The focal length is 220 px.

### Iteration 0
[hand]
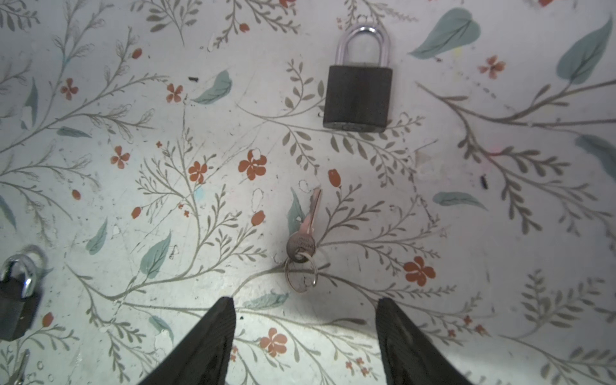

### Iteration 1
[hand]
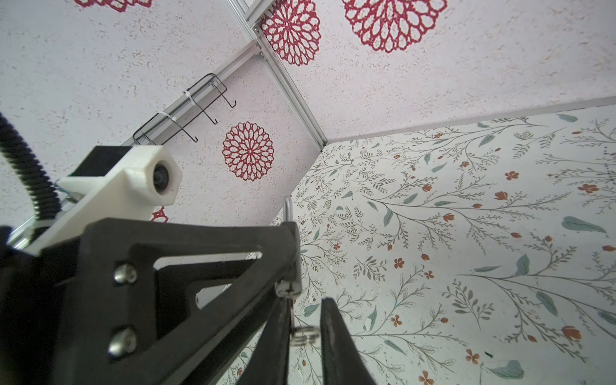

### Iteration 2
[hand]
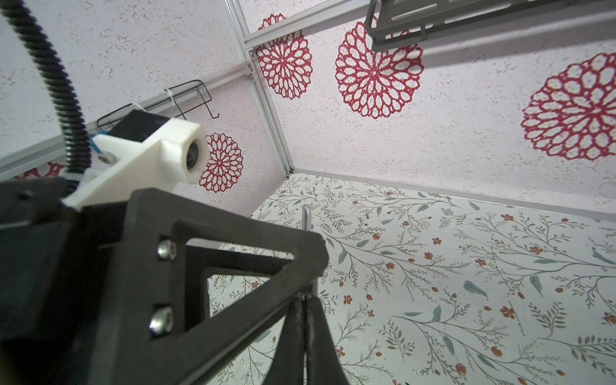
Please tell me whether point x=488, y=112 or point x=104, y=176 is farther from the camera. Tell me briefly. Probably point x=488, y=112.
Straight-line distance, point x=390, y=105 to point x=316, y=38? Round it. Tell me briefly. About 25 centimeters apart.
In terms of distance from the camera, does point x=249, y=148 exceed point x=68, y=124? yep
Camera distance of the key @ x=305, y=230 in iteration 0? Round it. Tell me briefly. Looks like 12 centimeters.
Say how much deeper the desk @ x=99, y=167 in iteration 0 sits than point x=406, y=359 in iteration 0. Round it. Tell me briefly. 8 centimeters behind.
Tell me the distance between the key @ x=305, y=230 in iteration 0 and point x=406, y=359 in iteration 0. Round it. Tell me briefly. I'd say 7 centimeters.
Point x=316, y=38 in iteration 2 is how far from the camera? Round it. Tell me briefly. About 55 centimeters from the camera.
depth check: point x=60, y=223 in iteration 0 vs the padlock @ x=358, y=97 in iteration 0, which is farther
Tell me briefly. My answer is point x=60, y=223 in iteration 0.
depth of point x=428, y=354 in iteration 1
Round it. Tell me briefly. 25 centimeters, roughly.
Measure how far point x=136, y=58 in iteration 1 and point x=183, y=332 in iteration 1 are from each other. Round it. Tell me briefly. My estimate is 63 centimeters.
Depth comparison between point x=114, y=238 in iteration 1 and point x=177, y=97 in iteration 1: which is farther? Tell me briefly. It would be point x=177, y=97 in iteration 1.
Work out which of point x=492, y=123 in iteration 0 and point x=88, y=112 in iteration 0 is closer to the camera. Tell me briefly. Going with point x=492, y=123 in iteration 0.
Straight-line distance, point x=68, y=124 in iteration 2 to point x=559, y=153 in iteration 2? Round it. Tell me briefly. Estimated: 67 centimeters.
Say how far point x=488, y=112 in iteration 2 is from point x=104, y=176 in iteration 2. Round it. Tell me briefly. Around 58 centimeters, point to point.
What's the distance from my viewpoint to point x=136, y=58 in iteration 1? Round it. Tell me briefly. 49 centimeters.
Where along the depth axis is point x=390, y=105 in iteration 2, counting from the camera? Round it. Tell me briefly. The depth is 53 centimeters.
